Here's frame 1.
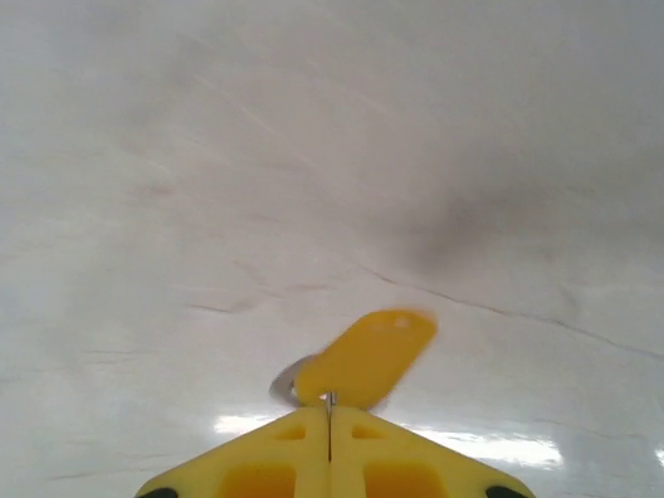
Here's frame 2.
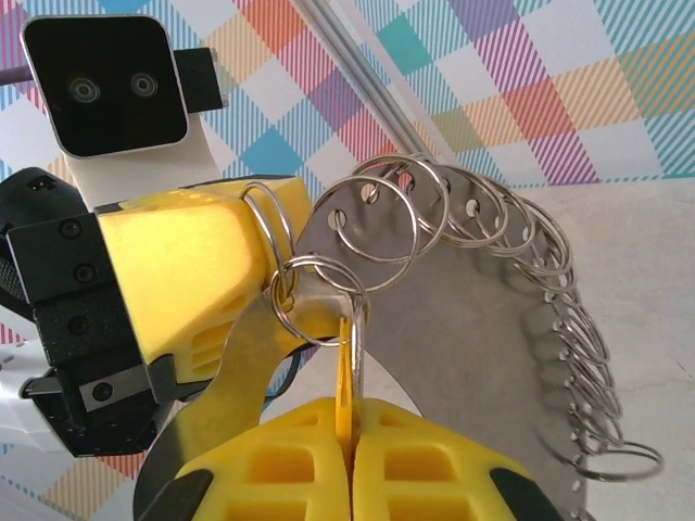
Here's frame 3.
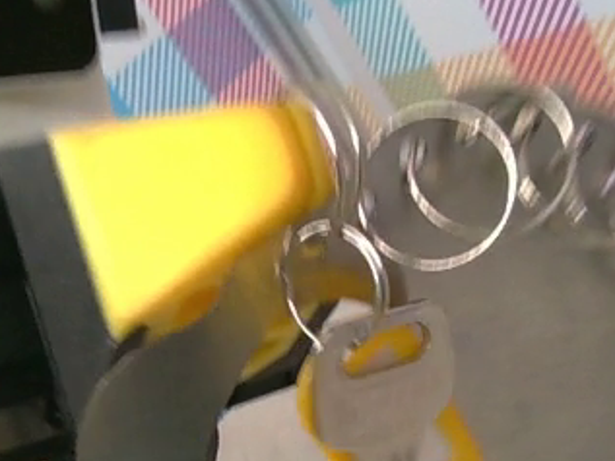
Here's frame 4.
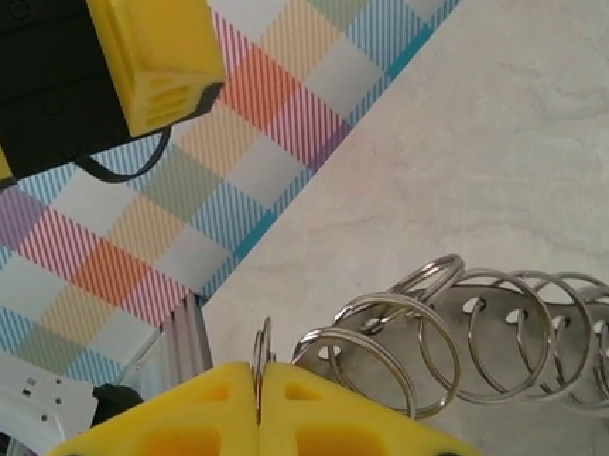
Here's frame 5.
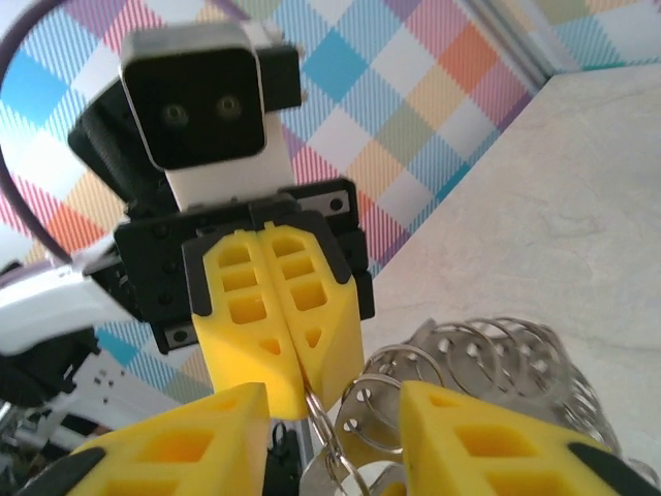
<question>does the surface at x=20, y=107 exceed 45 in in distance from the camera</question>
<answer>No</answer>
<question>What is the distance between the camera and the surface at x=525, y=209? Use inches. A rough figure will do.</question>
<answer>22 in</answer>
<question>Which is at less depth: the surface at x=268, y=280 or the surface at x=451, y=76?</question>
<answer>The surface at x=268, y=280</answer>
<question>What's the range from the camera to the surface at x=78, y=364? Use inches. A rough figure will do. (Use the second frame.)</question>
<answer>5 in</answer>
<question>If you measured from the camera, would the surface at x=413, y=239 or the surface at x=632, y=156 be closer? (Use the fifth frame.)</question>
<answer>The surface at x=632, y=156</answer>
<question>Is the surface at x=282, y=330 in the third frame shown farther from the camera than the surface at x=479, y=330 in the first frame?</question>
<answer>No</answer>
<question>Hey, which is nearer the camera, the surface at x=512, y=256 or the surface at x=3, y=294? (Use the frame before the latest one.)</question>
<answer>The surface at x=512, y=256</answer>
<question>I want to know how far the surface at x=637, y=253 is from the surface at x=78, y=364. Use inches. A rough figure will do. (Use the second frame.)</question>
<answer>21 in</answer>
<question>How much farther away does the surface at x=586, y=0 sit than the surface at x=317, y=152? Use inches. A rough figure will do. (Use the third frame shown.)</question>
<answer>21 in</answer>
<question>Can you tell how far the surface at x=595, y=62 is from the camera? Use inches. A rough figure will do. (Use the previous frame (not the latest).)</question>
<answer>19 in</answer>
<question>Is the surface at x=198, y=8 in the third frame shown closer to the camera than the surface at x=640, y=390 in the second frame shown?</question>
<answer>No</answer>
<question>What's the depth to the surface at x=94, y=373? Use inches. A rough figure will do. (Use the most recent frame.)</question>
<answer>18 in</answer>
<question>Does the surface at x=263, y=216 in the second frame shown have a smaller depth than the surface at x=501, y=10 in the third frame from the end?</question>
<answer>Yes</answer>
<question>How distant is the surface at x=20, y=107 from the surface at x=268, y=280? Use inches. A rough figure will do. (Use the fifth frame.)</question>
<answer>29 in</answer>
